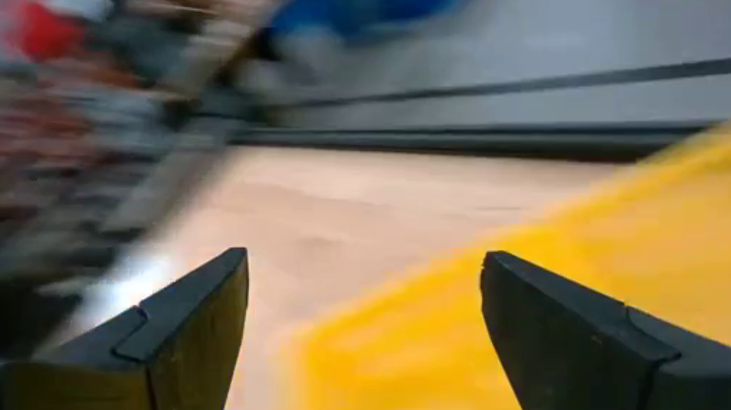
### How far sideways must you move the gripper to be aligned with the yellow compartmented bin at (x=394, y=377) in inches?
For the yellow compartmented bin: 1.5 in to the right.

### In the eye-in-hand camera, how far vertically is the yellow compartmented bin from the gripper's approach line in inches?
You need 6.1 in down.

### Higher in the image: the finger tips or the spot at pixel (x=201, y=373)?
In the image, the finger tips appear higher than the spot at pixel (x=201, y=373).

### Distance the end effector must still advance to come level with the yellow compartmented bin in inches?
That'd be 5.2 in.

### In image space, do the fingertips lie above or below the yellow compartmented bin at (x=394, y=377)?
In the picture, the fingertips are above the yellow compartmented bin at (x=394, y=377).

